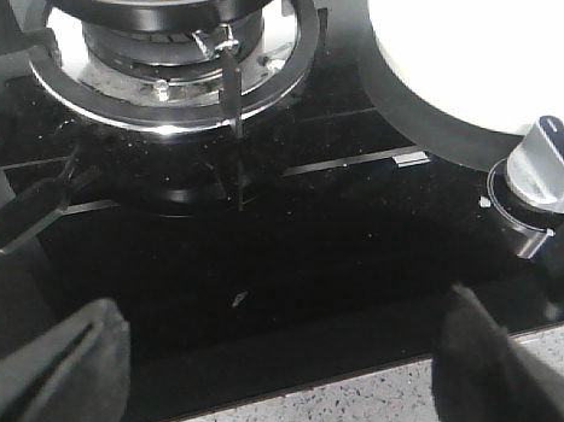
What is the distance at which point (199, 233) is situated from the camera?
293 mm

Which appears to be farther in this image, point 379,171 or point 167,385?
point 379,171

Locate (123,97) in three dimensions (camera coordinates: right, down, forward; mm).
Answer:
(-88, -63, 332)

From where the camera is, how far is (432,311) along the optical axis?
272mm

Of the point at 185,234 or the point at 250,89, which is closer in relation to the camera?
the point at 185,234

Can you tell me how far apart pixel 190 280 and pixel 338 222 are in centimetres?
8.0

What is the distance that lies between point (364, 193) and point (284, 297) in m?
0.075

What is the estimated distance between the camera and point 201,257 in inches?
11.23

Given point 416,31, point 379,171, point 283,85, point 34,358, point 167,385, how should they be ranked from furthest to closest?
point 416,31 → point 283,85 → point 379,171 → point 167,385 → point 34,358

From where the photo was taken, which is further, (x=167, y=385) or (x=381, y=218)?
(x=381, y=218)

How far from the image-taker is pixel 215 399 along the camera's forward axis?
0.807 feet

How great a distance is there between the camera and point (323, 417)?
246mm

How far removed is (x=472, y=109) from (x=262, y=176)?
0.397 feet

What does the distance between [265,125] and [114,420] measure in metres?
0.247

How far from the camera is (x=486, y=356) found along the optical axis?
9.2 centimetres

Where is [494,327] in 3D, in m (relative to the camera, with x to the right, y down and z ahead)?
(0.034, 0.018, 0.094)

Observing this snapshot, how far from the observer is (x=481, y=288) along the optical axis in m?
0.280

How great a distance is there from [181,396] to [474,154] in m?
0.202

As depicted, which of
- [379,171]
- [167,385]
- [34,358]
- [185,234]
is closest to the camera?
[34,358]

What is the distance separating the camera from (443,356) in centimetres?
10.8

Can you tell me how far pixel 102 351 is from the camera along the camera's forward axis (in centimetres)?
9.7

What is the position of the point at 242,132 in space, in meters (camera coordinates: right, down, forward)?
(-0.022, -0.044, 0.326)

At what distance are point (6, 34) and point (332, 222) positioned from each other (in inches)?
8.20
